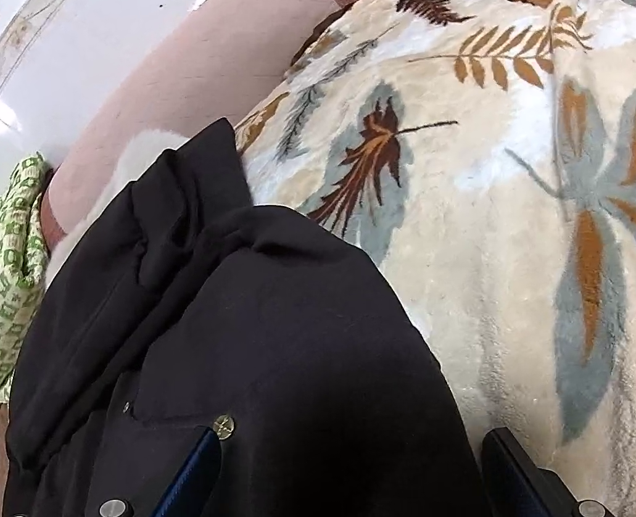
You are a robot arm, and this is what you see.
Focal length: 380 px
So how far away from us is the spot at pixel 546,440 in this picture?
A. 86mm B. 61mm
A

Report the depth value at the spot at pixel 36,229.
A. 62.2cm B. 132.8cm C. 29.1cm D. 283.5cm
A

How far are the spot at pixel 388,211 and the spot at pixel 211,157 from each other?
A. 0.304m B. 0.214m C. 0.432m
B

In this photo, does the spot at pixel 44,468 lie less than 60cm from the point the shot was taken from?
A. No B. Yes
B

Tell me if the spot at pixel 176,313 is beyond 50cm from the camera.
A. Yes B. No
B

